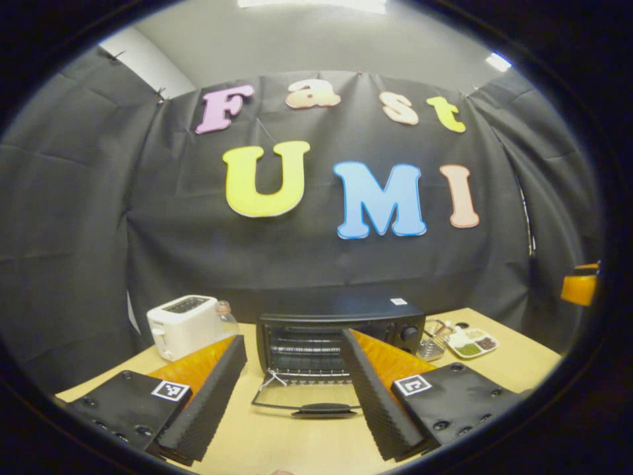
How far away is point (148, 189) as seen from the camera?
732 mm

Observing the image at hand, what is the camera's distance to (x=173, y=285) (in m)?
0.709

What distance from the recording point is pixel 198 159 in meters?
0.771

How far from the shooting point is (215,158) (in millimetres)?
769

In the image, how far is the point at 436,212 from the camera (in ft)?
2.518

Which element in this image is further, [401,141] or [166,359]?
[401,141]

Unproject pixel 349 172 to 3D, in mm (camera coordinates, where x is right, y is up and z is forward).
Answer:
(133, 279, 767)

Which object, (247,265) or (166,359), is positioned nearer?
(166,359)

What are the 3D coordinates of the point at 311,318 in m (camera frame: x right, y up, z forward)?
(-0.006, -0.180, 0.390)

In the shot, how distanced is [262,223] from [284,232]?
89 mm

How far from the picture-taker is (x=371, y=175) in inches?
30.37

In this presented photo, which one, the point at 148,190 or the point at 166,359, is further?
the point at 148,190

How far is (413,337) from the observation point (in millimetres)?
350

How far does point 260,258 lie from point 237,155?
49.0 cm

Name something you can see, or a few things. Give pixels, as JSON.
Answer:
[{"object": "open oven door", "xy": [306, 404]}]

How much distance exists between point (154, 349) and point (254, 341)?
341 millimetres

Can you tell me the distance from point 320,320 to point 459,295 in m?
0.748

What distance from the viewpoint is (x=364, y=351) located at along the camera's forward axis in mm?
111
